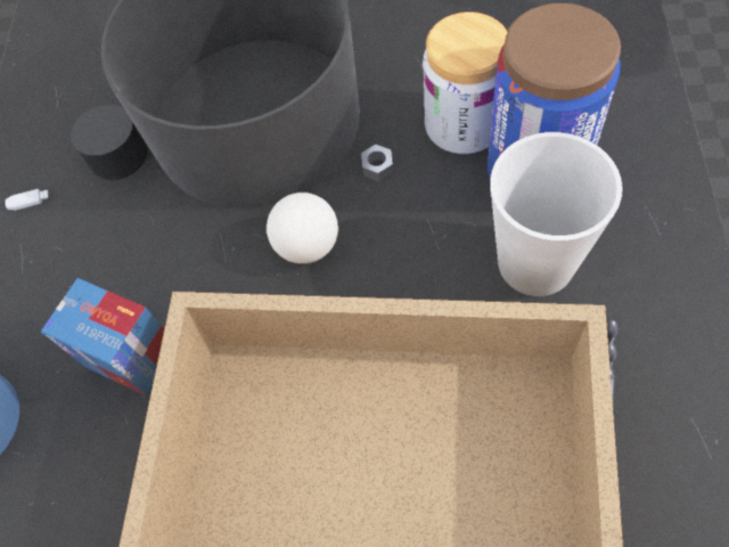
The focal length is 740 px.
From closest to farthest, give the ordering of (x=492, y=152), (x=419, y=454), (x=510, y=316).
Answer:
(x=510, y=316)
(x=419, y=454)
(x=492, y=152)

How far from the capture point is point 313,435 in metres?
0.548

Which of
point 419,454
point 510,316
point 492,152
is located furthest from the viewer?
point 492,152

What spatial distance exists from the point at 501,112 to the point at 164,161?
280 millimetres

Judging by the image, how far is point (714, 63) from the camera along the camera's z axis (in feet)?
5.815

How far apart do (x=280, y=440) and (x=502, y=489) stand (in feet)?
0.537

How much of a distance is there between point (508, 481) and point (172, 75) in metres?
0.476

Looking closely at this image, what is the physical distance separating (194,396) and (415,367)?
16.6 centimetres

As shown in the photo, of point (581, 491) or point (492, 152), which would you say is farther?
point (492, 152)

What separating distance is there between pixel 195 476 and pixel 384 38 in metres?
0.441

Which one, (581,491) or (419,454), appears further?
(419,454)

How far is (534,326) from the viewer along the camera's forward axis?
50.8 cm

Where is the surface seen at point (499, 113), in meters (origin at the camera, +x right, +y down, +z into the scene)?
(0.099, -0.118, 0.547)

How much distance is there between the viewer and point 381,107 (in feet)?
2.242

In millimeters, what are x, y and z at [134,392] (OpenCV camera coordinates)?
(-179, 93, 580)

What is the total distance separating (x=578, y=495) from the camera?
51.2 cm

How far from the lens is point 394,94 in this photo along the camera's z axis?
0.689 m

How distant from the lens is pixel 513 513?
20.12 inches

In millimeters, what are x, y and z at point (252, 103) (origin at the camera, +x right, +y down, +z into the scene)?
(-105, -159, 695)

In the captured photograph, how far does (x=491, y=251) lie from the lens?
60.7cm

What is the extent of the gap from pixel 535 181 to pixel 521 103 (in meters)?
0.069

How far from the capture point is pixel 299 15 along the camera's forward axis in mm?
688
